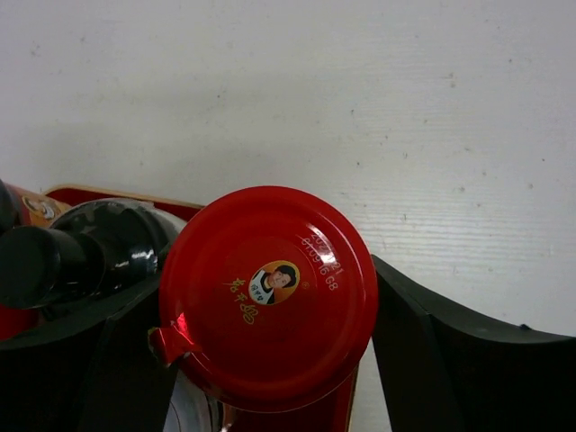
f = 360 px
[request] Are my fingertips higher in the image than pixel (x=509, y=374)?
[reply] yes
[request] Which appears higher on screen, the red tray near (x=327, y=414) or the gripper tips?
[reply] the gripper tips
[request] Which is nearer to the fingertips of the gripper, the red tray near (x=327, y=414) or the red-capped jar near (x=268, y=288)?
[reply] the red-capped jar
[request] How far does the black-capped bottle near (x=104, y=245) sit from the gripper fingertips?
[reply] 66 mm
